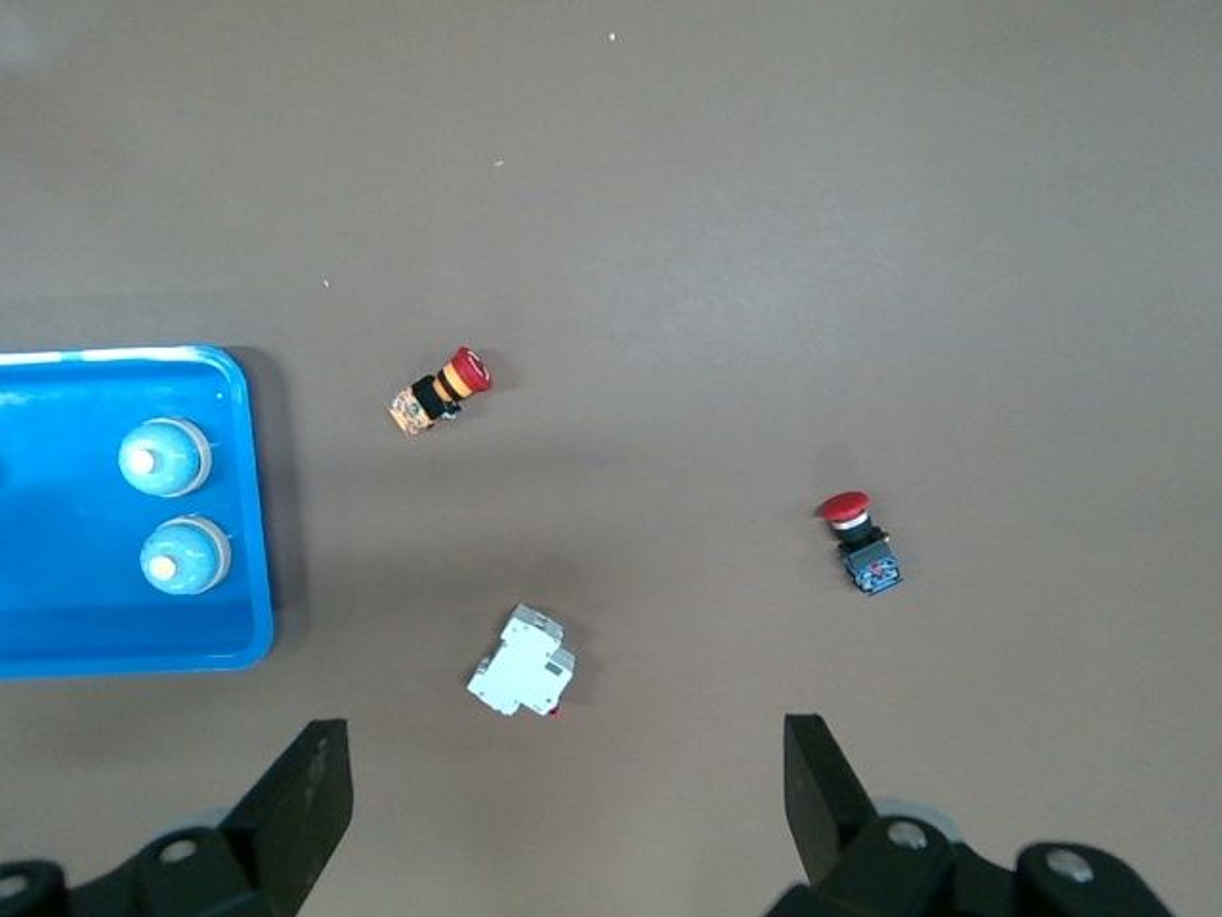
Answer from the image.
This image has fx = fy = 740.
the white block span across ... 0.065 metres
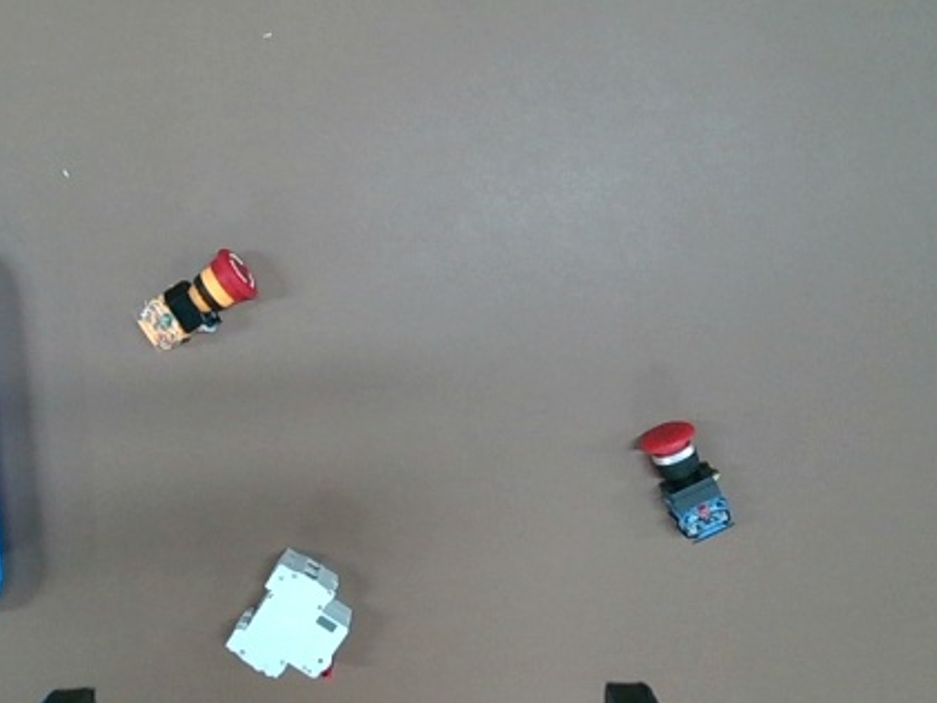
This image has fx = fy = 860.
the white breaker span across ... 0.063 metres
